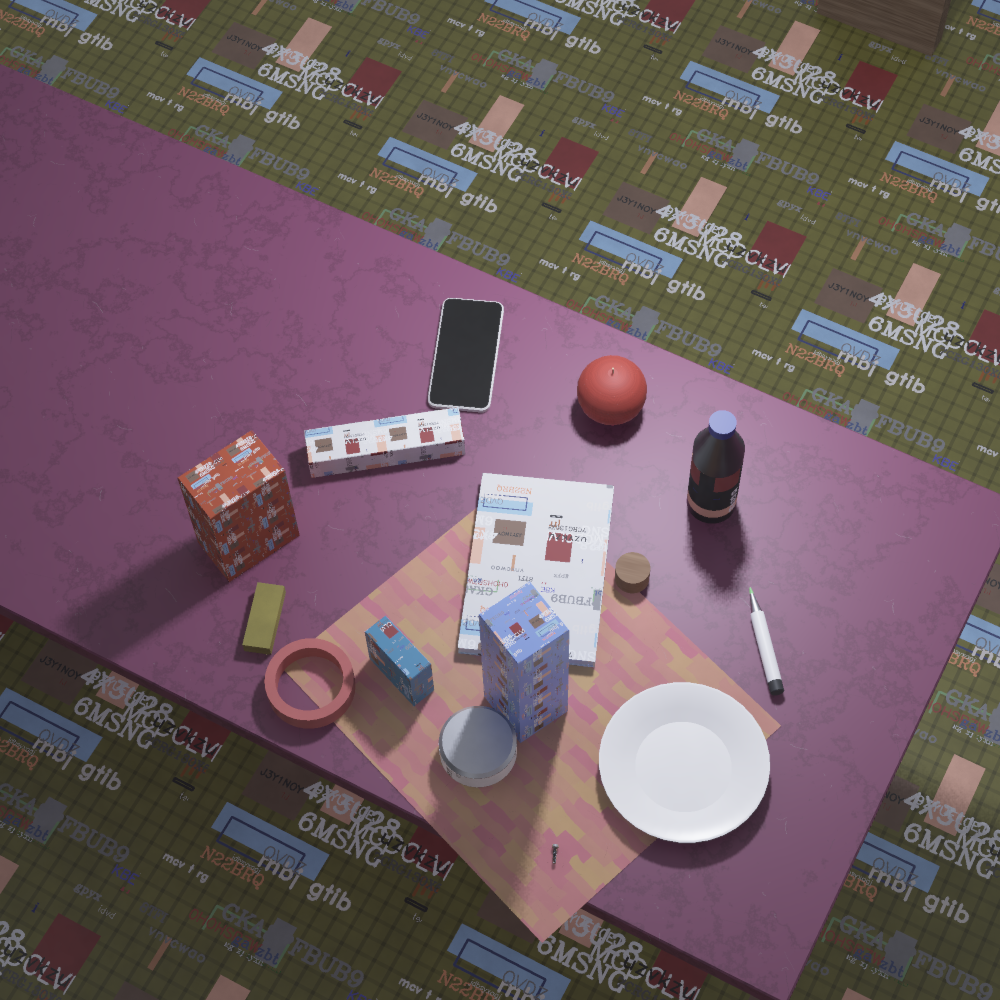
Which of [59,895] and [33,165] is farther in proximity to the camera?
[59,895]

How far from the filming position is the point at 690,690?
229.9 centimetres

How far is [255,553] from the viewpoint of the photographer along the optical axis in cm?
238.4

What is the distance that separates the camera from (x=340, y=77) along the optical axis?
3624 mm

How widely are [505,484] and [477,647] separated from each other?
0.21 metres

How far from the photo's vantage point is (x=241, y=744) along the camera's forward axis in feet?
9.95

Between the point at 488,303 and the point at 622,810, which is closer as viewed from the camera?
the point at 622,810

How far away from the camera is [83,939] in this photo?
2.90 meters

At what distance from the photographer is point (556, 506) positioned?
2.42 metres

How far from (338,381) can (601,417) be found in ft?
1.08

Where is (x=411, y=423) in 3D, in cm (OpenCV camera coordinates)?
(-10.4, -9.0, 245.1)

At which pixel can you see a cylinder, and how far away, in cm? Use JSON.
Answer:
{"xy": [632, 572], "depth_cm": 236.2}

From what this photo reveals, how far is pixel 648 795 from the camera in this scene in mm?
2256

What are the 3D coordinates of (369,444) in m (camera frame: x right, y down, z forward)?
(-0.153, -0.065, 2.438)

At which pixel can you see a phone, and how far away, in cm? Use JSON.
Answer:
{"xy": [466, 355], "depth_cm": 252.7}

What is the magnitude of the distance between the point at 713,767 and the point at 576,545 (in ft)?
1.00

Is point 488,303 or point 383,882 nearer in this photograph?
point 488,303

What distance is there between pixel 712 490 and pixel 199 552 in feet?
1.96

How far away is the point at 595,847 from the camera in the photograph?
223.4 cm
